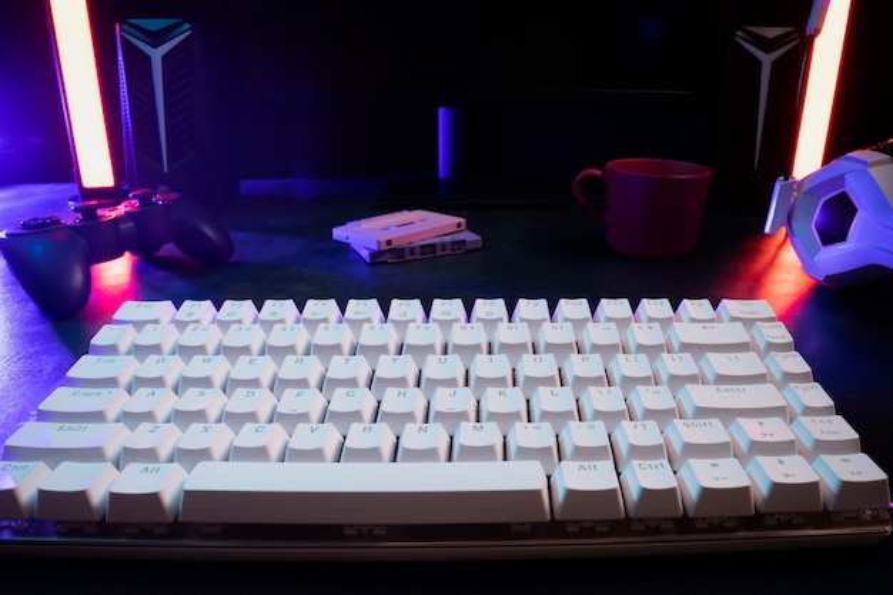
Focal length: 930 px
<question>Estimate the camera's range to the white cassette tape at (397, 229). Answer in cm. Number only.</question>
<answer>62.2</answer>
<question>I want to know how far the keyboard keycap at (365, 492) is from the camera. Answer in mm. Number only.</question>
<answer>357</answer>
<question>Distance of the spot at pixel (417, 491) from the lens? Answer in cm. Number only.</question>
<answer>35.7</answer>
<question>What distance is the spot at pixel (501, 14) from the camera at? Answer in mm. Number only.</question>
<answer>698</answer>
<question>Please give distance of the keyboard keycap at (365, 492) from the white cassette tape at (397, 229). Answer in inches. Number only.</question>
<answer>11.5</answer>
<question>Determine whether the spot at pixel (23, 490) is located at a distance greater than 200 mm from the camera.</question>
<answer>yep</answer>
